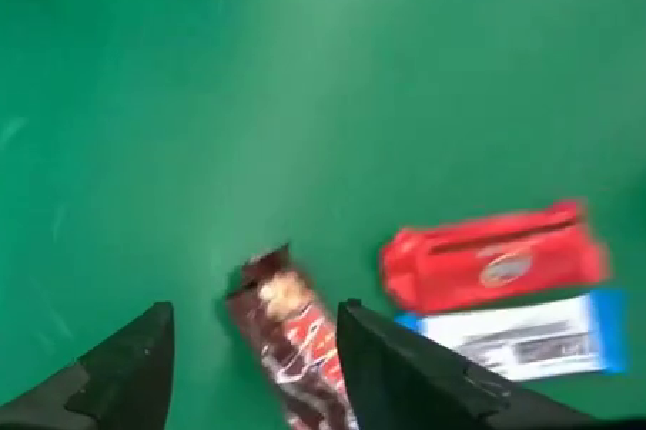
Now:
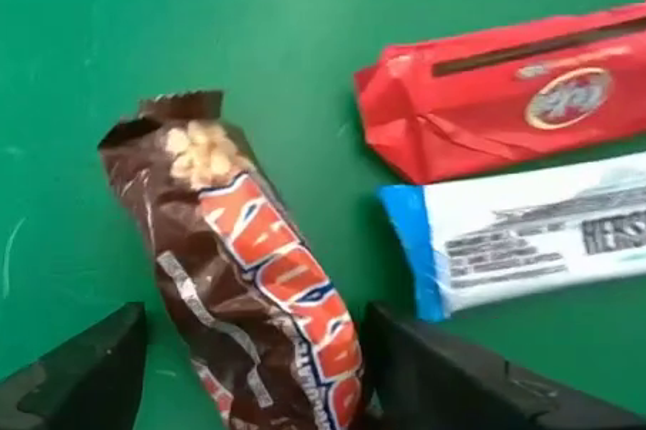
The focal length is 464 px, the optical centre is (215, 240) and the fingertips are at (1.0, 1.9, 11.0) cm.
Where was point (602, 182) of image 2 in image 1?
[526, 320]
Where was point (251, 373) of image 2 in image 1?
[322, 423]
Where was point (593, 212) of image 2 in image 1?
[522, 337]
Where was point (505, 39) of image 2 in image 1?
[470, 231]
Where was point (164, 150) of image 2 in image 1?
[263, 295]
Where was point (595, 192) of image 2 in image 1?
[522, 326]
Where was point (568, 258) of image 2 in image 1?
[507, 365]
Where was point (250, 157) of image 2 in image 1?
[313, 292]
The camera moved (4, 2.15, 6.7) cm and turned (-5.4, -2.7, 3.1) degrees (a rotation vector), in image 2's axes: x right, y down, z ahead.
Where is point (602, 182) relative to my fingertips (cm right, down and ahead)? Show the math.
Match in image 1: (526, 320)
Lens distortion: small
With the camera's turn undone = (526, 320) rotated by (5.4, 2.7, -3.1) degrees = (558, 260)
Shift in y = 260 - 182 = 78 px
Pixels from centre = 260 - 240 = 20 px
Depth = (focal length * move down - pixels from centre * move ahead) / shift = (464 * 2.15 - 20 * 6.7) / 78 = (997.6 - 134) / 78 = 863.6 / 78 = 11.1 cm
Right of the camera = (x - centre x) * depth / focal length = (602 - 215) * 11.1 / 464 = 9.3 cm
Down from the camera = (y - centre y) * depth / focal length = (182 - 240) * 11.1 / 464 = -1.4 cm
Offset = (right, down, depth) - fingertips = (9.3, -1.4, 11.1) - (1.0, 1.9, 11.0) = (8.3, -3.3, 0.1) cm
If I closed now, would that point be between the fingertips? no
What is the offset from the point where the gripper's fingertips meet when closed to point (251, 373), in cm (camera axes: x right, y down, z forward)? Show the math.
Match in image 1: (322, 423)
Lens distortion: small
With the camera's turn undone = (322, 423) rotated by (5.4, 2.7, -3.1) degrees = (350, 370)
Shift in x = 350 - 251 = 99 px
Pixels from centre = 350 - 215 = 135 px
Depth = (focal length * move right - pixels from centre * move ahead) / shift = (464 * 4 - 135 * 6.7) / 99 = (1856 - 904.5) / 99 = 951.5 / 99 = 9.6 cm
Right of the camera = (x - centre x) * depth / focal length = (251 - 215) * 9.6 / 464 = 0.7 cm
Down from the camera = (y - centre y) * depth / focal length = (373 - 240) * 9.6 / 464 = 2.8 cm
Offset = (right, down, depth) - fingertips = (0.7, 2.8, 9.6) - (1.0, 1.9, 11.0) = (-0.3, 0.9, -1.4) cm
If I closed now, would that point be between the fingertips? yes
